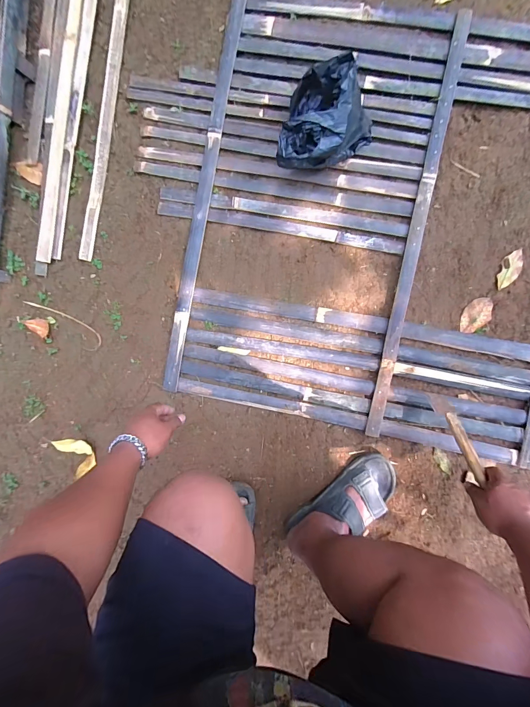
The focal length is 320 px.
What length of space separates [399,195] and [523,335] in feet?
1.337

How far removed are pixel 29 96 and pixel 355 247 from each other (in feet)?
2.764

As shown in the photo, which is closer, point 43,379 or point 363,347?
point 363,347

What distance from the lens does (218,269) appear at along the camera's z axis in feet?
2.463

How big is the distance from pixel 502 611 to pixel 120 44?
1185mm

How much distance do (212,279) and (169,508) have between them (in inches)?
20.31

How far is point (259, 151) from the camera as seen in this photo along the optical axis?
2.307ft

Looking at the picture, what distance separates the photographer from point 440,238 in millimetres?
711

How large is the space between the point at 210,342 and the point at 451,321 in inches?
21.28

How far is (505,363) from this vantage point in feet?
2.311

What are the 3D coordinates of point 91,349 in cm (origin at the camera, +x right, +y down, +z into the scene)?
(-41.2, -1.0, 77.0)

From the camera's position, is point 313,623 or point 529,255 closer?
point 529,255

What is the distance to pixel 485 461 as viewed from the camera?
71.3 cm

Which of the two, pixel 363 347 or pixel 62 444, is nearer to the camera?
pixel 363 347

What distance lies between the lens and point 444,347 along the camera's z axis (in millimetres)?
718

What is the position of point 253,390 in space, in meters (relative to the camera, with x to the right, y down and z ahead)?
(-0.026, 0.088, 0.761)

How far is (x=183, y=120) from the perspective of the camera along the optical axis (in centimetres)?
73.0

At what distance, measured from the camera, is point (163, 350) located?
0.764 m

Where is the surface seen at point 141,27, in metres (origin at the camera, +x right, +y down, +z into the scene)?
(-0.280, -0.736, 0.732)

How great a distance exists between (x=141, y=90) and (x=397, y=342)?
0.809 metres

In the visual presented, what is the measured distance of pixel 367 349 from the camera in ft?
2.342
